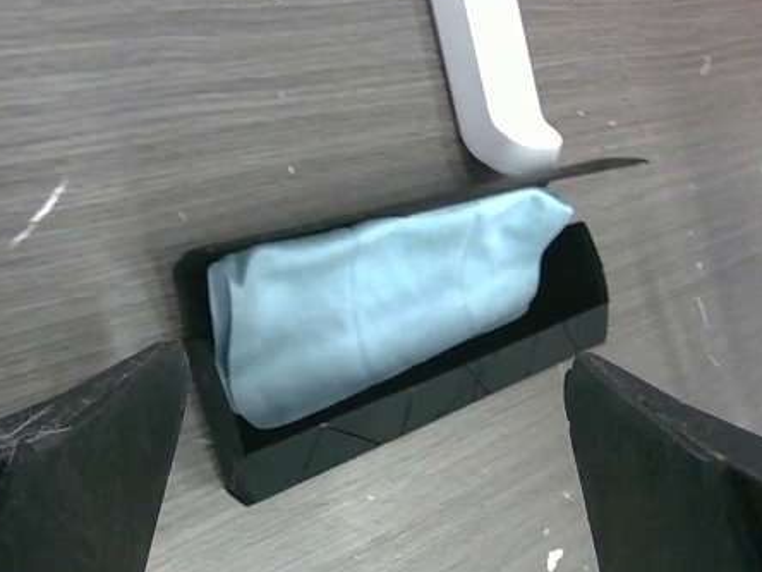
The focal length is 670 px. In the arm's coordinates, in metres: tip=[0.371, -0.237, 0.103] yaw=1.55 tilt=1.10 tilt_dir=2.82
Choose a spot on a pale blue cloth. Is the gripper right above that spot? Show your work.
Pale blue cloth: at (321, 316)
Going straight down, the gripper lands at: (255, 366)
Error right in the image ≈ 0.023 m
Error up in the image ≈ 0.016 m
Image right, in the arm's axes = (cos(yaw), sin(yaw)) = (cos(1.55), sin(1.55)) = (0.021, 1.000)
Image up, in the arm's axes = (-sin(yaw), cos(yaw)) = (-1.000, 0.021)
Move = error right × image right + error up × image up = 0.023 × (0.021, 1.000) + 0.016 × (-1.000, 0.021) = (-0.016, 0.023) m
New position = tip + move = (0.371, -0.237) + (-0.016, 0.023) = (0.355, -0.214) m
Distance to move = √((-0.016)² + 0.023²) = 0.028 m
Lined up (within 0.02 m)? 0.028 ≥ 0.02, so no
